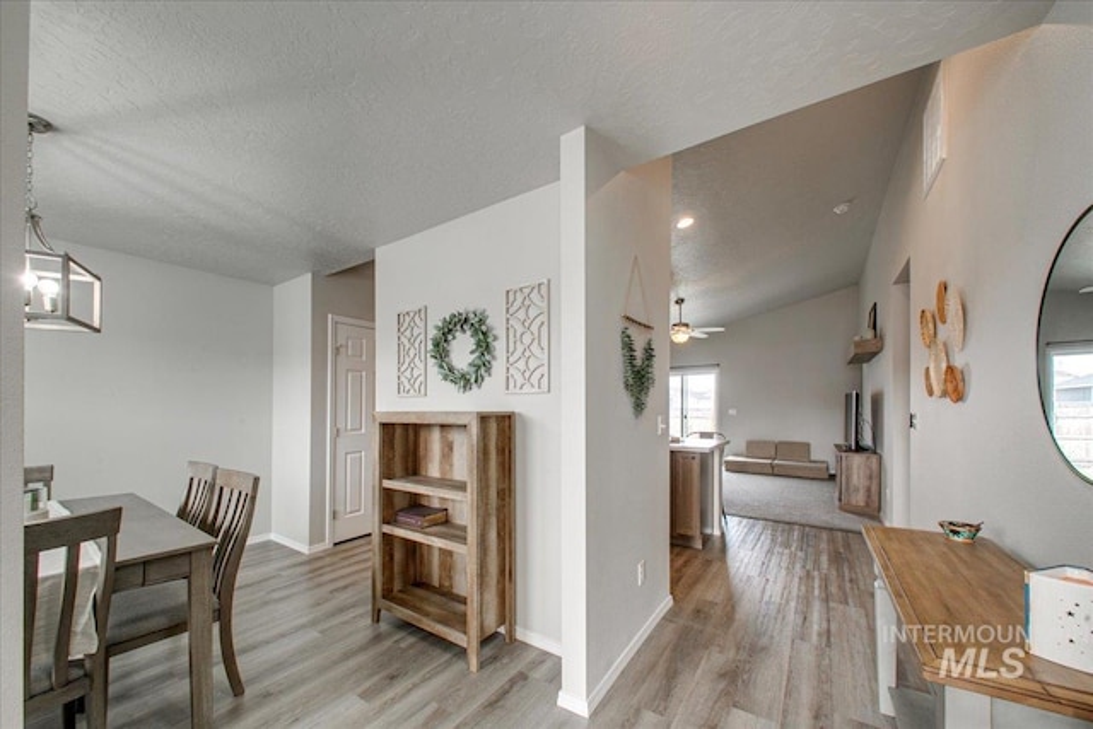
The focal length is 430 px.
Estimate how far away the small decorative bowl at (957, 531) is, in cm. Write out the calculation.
Edge pixels: (938, 525), (982, 528)
Real size ≈ 16.1 cm
Size in the image = √((982 - 938)² + (528 - 525)²) = 44 px
Distance = focal length × real size / size in the image = 430 × 16.1 / 44 = 157.3 cm
